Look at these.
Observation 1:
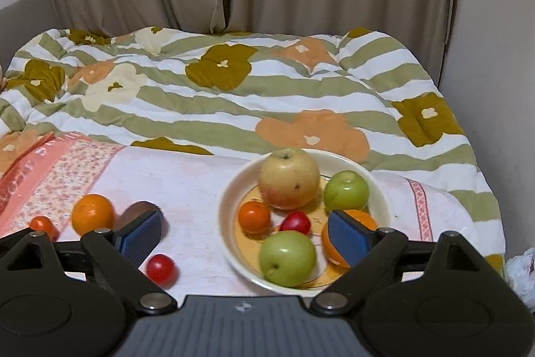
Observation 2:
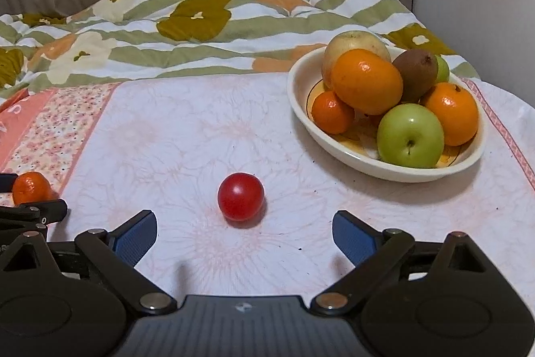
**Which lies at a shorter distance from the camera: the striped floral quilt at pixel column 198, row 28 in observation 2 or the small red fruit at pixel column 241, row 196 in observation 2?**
small red fruit

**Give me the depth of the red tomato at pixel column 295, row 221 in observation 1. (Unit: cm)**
30.8

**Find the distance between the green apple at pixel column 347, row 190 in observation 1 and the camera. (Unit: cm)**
31.0

